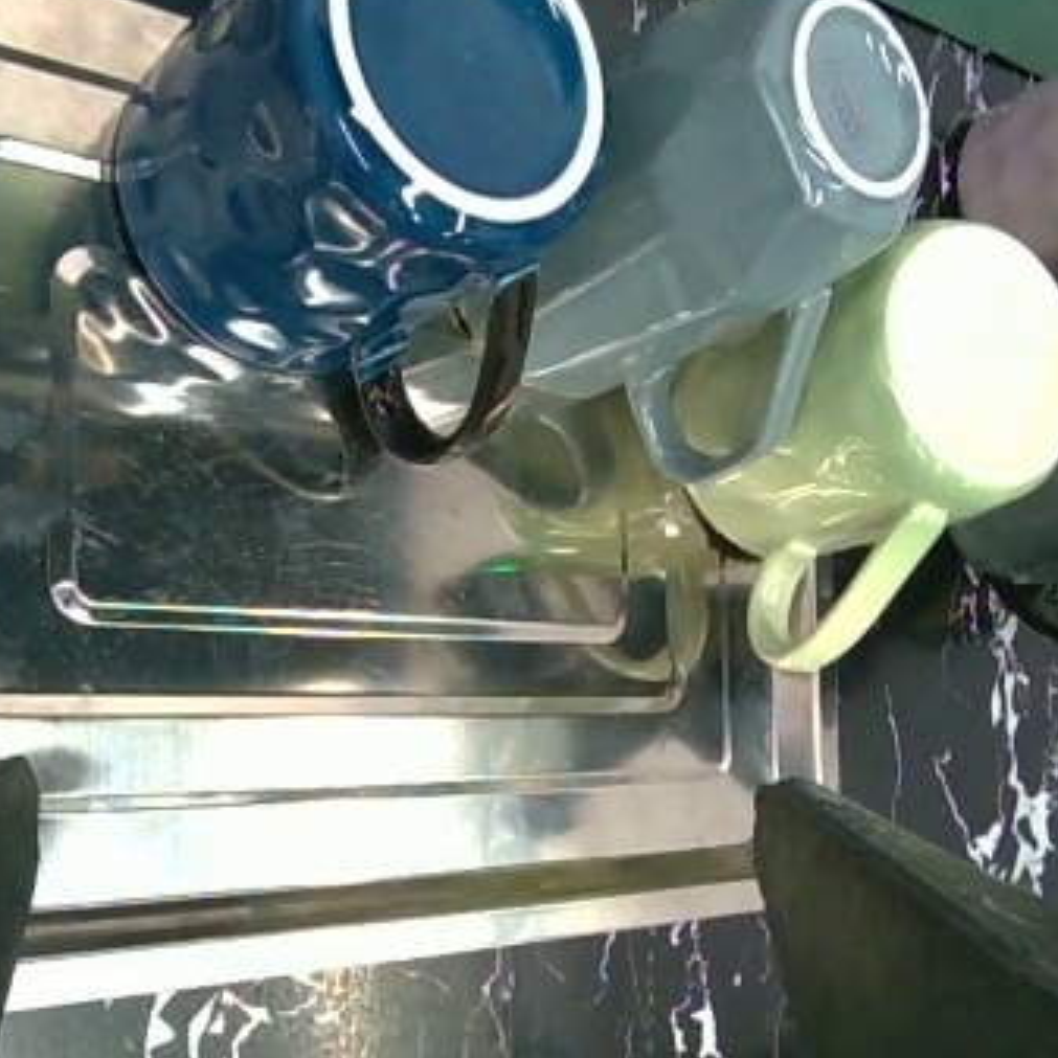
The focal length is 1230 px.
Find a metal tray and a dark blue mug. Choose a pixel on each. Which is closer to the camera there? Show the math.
Metal tray: pixel (340, 704), depth ≈ 32.0 cm
Dark blue mug: pixel (362, 145), depth ≈ 23.3 cm
Depths: 23.3 < 32.0
Closer: dark blue mug
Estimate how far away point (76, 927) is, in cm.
27.6
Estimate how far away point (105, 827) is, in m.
0.282
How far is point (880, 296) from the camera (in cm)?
31.5
